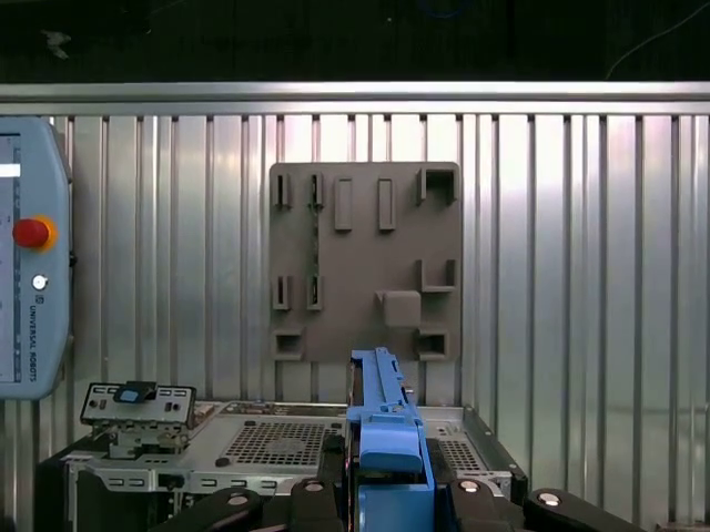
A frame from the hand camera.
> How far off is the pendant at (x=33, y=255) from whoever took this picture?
About 448 mm from the camera.
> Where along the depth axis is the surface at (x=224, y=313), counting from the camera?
It's roughly 490 mm from the lens.
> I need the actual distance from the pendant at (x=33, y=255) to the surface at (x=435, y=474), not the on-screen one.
They're about 486 mm apart.
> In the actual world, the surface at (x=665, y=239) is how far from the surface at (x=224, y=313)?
Looks like 499 mm.
